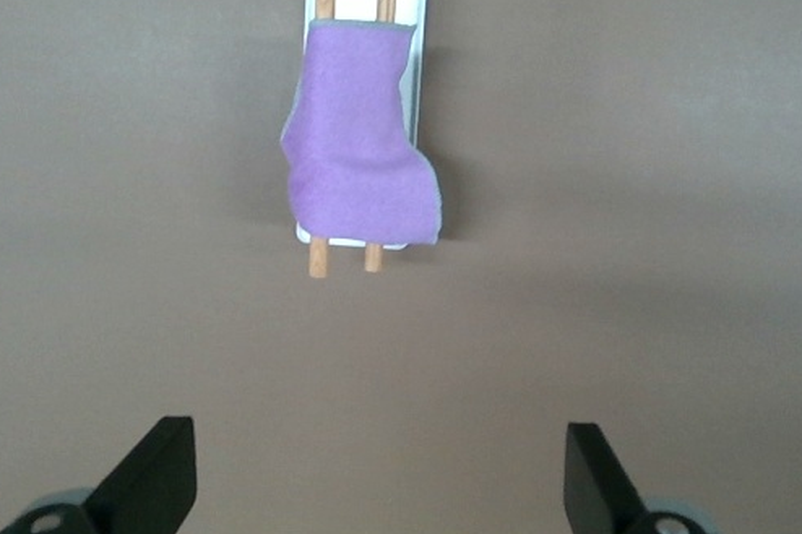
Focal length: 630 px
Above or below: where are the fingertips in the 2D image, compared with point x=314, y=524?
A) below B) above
B

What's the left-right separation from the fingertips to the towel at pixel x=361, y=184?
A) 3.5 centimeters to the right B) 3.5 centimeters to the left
B

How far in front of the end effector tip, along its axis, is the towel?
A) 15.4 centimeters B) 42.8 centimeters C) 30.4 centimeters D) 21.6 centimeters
C

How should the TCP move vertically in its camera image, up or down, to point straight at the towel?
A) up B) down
A

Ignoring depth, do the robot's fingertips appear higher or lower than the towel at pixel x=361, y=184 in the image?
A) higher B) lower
B

